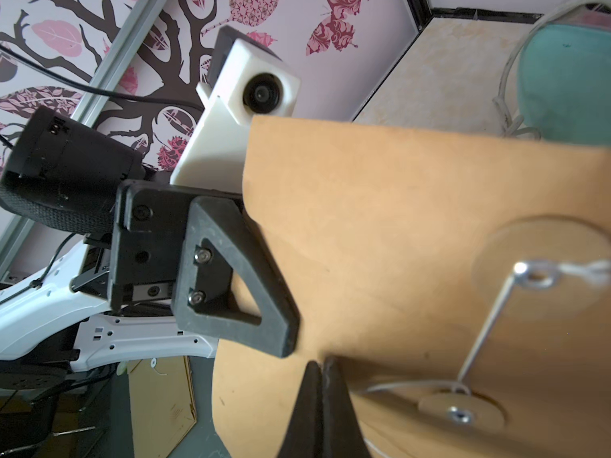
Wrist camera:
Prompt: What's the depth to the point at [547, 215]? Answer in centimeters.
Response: 4.8 cm from the camera.

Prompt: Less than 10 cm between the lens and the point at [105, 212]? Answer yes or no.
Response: no

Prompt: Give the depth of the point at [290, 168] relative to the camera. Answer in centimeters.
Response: The point at [290, 168] sits about 8.8 cm away.

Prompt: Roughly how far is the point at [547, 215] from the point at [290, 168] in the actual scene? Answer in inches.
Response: 2.6 in

